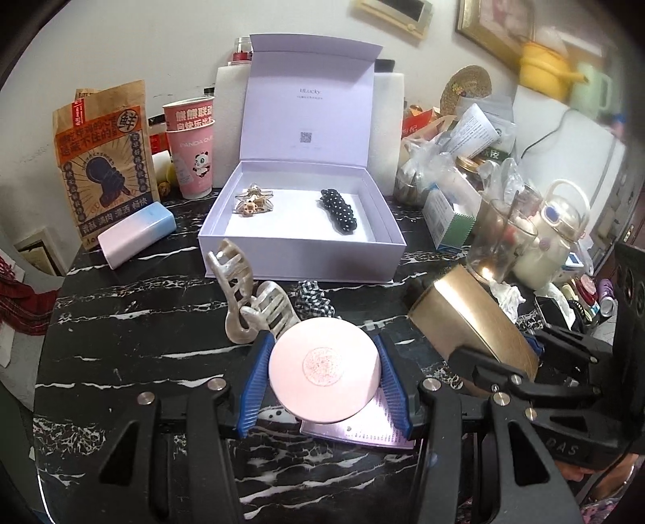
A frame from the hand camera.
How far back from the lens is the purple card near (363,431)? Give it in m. 0.159m
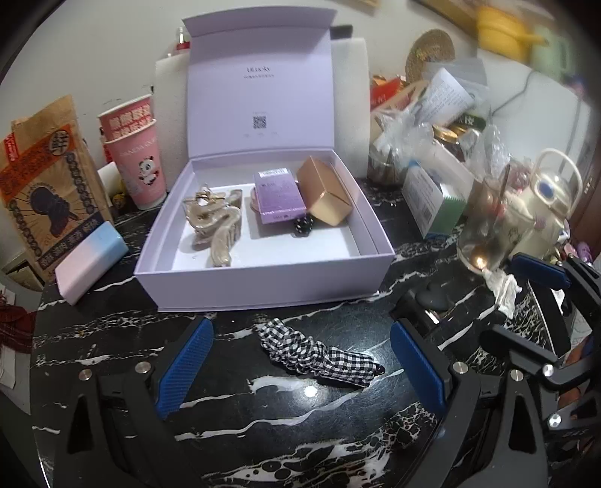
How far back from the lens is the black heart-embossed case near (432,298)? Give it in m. 0.179m
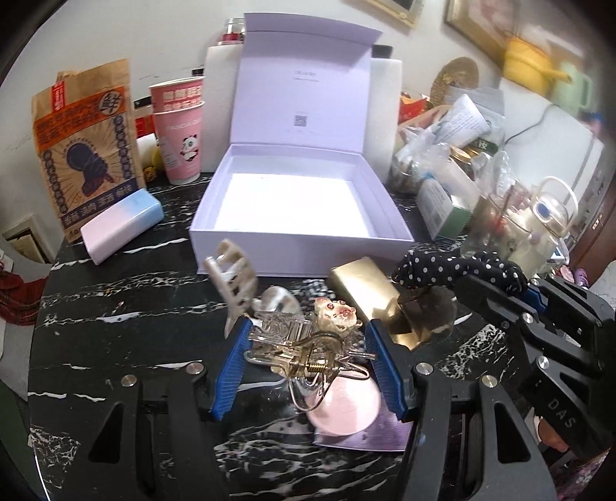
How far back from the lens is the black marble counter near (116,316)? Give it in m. 0.180m
